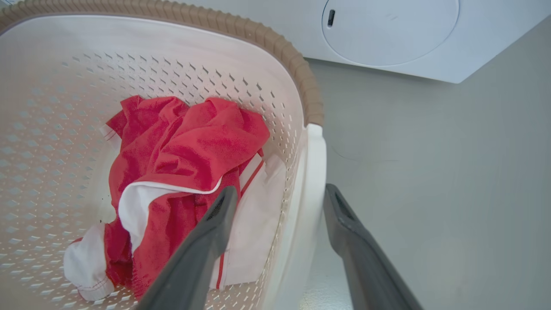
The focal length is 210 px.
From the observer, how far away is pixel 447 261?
0.785 feet

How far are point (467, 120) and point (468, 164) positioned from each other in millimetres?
55

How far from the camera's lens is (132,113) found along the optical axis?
0.208 m

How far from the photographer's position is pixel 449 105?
0.254m

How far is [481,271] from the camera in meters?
0.232

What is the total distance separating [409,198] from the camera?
24.8 centimetres

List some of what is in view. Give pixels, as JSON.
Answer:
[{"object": "washing machine", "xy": [388, 38]}]

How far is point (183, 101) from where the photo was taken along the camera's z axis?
205 mm

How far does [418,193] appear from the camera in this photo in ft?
0.822

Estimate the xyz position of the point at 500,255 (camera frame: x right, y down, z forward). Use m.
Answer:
(0.261, 0.098, 0.231)

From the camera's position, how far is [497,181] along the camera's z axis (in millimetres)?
244

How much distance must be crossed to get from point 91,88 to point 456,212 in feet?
1.386

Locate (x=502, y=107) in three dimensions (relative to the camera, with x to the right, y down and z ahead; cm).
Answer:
(28.3, -8.0, 25.1)

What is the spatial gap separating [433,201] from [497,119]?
0.437ft

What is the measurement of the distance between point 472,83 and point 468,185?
0.421 feet
